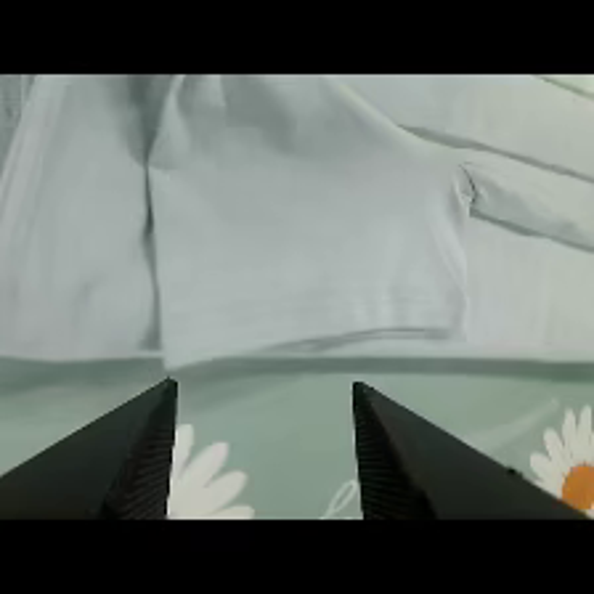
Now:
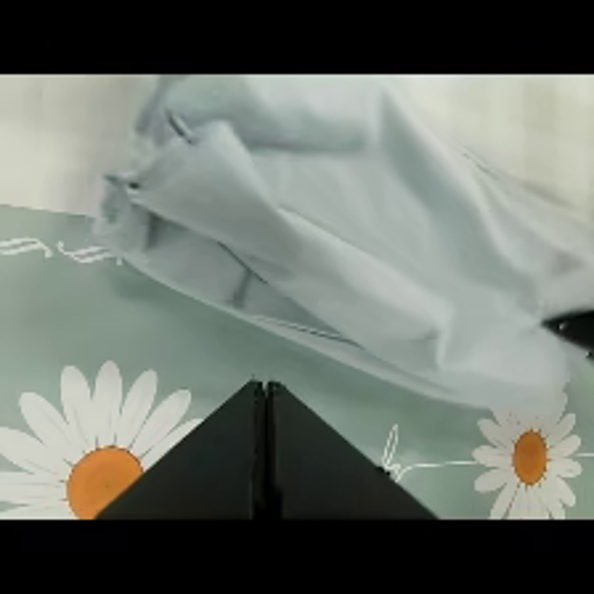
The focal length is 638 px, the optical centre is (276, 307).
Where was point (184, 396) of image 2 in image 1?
[222, 451]
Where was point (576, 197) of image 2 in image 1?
out of view
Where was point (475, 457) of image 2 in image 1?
hidden
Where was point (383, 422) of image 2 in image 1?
hidden
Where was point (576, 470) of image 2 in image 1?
out of view
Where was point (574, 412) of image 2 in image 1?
out of view
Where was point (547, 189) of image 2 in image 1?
out of view
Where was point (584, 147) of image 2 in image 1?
out of view
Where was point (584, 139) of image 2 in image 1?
out of view
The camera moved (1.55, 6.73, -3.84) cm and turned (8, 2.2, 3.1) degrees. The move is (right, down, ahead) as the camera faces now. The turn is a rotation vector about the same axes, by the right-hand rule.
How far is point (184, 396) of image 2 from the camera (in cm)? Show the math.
In image 1: (222, 451)
Lens distortion: small
With the camera's turn undone = (222, 451) rotated by (-8, -2.2, -3.1) degrees = (205, 553)
Disparity in y = 553 - 396 = 157 px
Pixels from centre = 553 - 307 = 246 px
Depth = (focal length * move down - pixels from centre * move ahead) / disparity = (638 * 6.73 - 246 * (-3.84)) / 157 = (4293.74 - (-944.64)) / 157 = 5238.38 / 157 = 33.4 cm
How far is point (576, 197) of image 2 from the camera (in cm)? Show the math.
In image 1: out of view, so can't triangulate
Depth by eye ~ 51.7 cm
